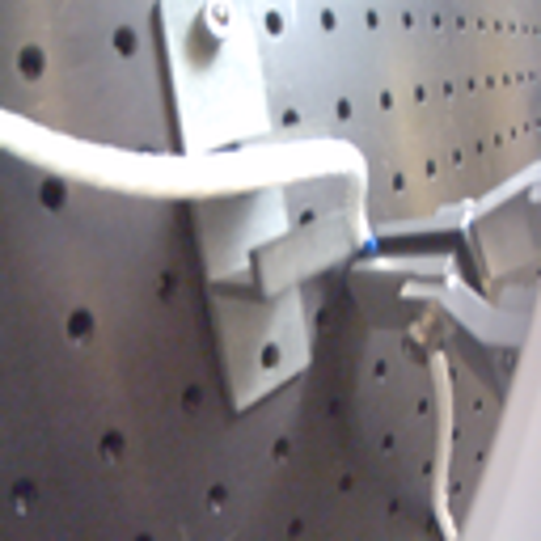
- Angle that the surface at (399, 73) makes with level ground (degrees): 0
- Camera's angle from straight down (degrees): 36
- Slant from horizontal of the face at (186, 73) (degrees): 0
